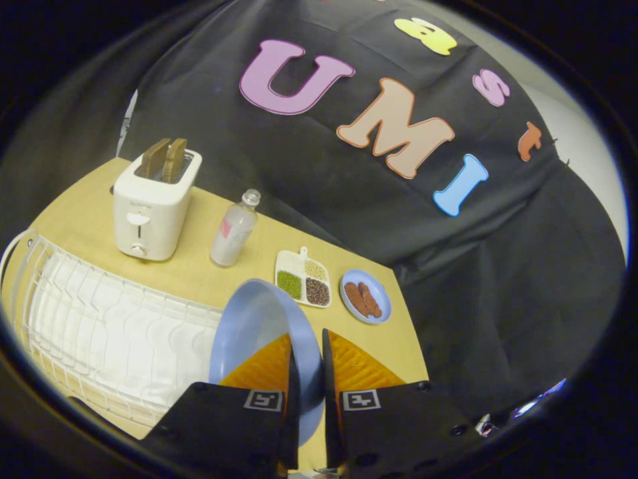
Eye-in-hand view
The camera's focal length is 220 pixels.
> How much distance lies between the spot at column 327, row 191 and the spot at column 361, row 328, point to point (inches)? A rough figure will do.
21
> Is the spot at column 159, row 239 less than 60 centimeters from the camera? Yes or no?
Yes
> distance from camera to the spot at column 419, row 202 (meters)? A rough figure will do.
0.78
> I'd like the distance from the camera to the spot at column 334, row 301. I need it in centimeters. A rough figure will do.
56
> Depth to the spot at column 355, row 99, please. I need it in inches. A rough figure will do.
21
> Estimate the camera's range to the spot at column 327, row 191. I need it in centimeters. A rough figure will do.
76
